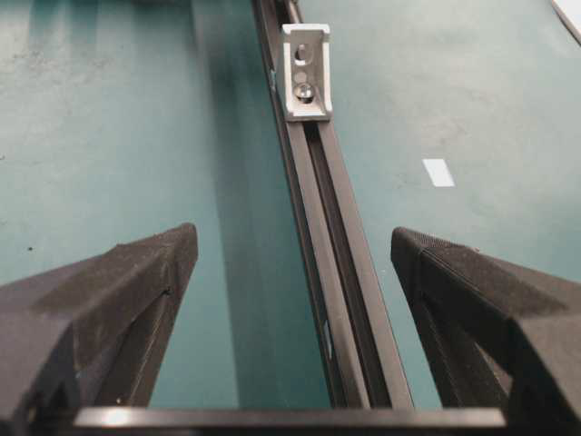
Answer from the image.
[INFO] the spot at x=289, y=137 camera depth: 22 centimetres
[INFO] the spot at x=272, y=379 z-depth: 20 centimetres
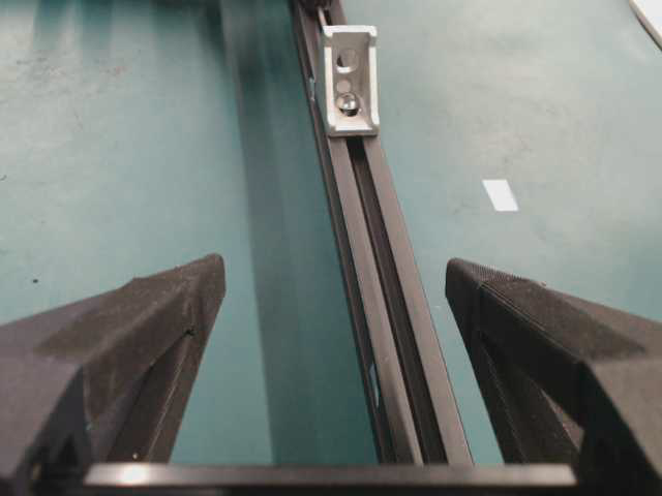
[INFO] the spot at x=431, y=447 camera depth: 16 centimetres
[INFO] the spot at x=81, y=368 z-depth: 9 centimetres
